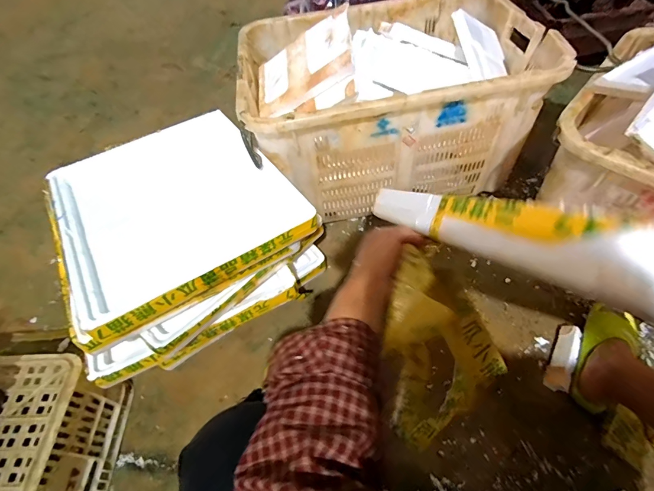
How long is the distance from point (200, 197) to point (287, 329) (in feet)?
1.153

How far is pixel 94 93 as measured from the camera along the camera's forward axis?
58.08 inches

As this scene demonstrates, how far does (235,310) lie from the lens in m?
0.694

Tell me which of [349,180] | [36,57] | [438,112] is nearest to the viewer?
[438,112]

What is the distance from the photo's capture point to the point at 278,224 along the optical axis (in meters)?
0.648

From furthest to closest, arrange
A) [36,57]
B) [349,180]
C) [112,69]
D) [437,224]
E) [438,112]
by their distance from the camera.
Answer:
[36,57]
[112,69]
[349,180]
[438,112]
[437,224]

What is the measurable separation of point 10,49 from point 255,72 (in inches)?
72.13

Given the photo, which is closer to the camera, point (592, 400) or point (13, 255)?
point (592, 400)

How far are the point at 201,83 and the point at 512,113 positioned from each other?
1.167 meters

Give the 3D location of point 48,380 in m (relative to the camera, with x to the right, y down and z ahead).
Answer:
(-0.475, 0.230, 0.616)

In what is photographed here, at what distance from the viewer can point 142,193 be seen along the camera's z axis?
0.726 m

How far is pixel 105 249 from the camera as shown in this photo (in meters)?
0.646

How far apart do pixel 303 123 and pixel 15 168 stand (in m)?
1.159

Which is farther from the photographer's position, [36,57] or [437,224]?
[36,57]

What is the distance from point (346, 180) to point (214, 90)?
85.2 cm

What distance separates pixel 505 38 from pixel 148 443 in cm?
122.5

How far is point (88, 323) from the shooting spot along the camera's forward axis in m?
0.527

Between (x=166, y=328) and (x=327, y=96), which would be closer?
(x=166, y=328)

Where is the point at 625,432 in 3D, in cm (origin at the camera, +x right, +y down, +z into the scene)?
(53.0, 33.1, 64.1)

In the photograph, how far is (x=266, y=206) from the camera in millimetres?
684

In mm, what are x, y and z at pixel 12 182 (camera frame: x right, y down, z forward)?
(-1041, -208, 1195)

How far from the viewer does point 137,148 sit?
2.672 feet

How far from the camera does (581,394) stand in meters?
0.672
